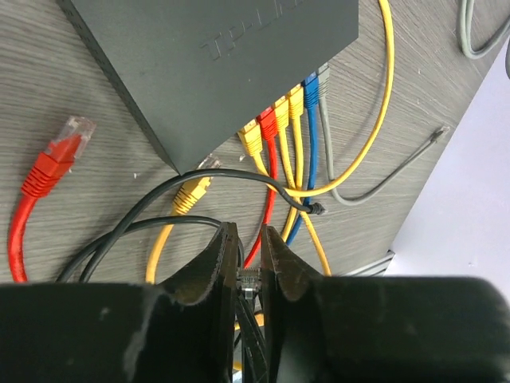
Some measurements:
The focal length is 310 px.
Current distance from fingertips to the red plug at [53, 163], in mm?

92

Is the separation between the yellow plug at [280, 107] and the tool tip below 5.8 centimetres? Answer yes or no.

No

